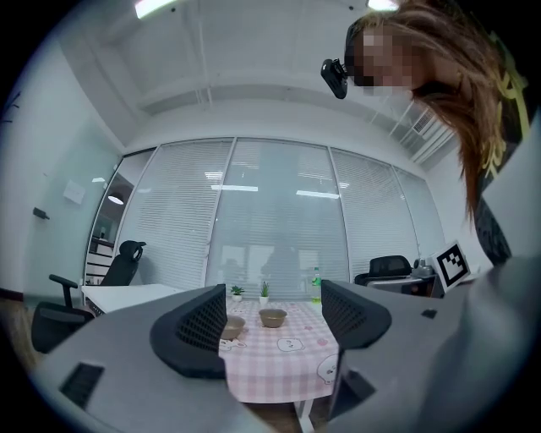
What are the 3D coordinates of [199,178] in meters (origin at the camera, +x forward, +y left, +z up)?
(1.110, 0.716, 0.386)

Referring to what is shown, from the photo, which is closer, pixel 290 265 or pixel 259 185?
pixel 290 265

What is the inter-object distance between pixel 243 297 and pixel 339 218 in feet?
3.257

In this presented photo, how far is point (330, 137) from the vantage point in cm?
145.1

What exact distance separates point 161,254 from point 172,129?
6.003 feet

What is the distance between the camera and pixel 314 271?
821 millimetres

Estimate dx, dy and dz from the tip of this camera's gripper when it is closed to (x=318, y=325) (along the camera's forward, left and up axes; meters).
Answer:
(0.308, -0.180, -0.389)

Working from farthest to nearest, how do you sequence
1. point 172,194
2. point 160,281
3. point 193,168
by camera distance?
point 193,168 > point 172,194 > point 160,281

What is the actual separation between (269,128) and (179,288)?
1.901 meters

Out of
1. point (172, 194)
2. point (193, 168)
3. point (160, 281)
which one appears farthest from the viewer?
point (193, 168)

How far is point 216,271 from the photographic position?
0.837m

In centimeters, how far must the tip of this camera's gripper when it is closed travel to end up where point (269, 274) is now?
82.6

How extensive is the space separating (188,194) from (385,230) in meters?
1.964

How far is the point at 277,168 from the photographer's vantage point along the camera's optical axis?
1.190 m

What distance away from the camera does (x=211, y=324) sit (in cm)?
6.1

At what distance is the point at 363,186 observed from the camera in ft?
3.948

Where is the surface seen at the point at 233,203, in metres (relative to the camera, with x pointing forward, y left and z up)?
(1.034, 0.325, 0.126)

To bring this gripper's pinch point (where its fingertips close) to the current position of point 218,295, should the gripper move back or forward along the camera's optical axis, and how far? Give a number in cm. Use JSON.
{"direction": "back", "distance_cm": 3.6}

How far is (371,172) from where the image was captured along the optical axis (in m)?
1.304

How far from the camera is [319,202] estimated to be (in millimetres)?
1085

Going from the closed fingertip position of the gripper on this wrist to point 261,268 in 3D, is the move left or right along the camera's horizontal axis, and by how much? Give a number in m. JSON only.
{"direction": "left", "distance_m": 0.087}

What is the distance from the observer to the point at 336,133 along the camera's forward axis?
4.933 feet

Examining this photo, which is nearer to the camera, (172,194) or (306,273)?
(306,273)

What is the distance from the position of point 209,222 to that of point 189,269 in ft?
1.285

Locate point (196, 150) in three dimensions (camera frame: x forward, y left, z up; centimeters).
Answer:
(125.0, 88.5, 78.7)

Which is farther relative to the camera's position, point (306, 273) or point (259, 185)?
point (259, 185)

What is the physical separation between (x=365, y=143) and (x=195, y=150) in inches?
92.21
